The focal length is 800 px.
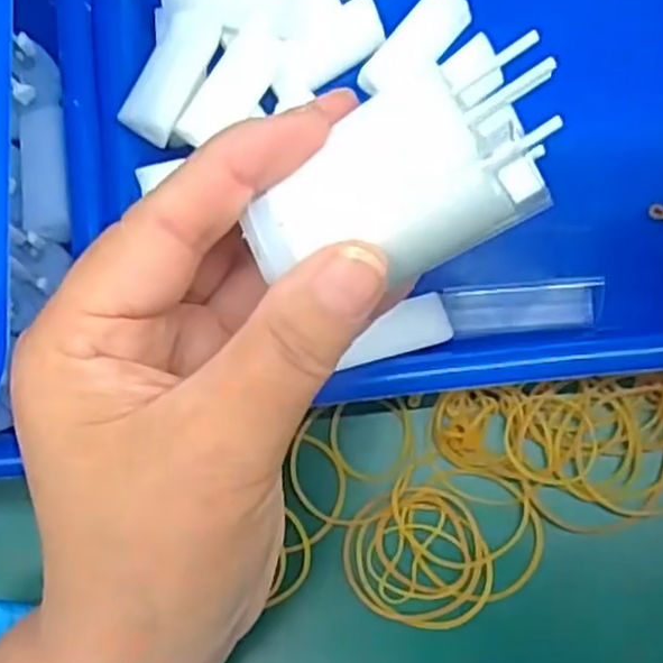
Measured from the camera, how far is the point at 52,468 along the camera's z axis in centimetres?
17.6

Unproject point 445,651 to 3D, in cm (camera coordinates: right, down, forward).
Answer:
(4.1, 11.4, 27.4)

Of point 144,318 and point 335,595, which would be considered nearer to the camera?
point 144,318

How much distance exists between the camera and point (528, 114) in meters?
0.297

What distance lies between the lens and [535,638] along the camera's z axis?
268mm

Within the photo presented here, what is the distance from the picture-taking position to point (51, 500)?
0.178 metres

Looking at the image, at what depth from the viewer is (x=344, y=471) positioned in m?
0.282

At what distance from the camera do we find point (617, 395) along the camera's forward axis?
276 millimetres

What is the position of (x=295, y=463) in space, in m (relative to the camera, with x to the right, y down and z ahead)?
(-0.013, 0.048, 0.281)

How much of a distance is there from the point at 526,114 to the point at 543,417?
11.0cm

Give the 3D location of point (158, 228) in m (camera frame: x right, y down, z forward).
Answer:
(-0.038, -0.022, 0.178)

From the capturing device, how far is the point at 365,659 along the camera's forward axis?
27.8 centimetres

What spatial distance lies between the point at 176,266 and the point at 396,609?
0.153 metres

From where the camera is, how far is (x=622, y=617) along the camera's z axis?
264mm

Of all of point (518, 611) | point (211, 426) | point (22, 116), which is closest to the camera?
point (211, 426)

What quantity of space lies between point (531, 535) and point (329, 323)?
140mm

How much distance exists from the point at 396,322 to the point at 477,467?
0.058m

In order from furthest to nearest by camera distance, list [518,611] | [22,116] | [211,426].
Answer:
1. [22,116]
2. [518,611]
3. [211,426]

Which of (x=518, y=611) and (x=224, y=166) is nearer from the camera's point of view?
(x=224, y=166)

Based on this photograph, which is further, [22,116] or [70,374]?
[22,116]

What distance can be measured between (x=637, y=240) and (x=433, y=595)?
0.144 meters

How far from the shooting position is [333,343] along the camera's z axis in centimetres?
17.4
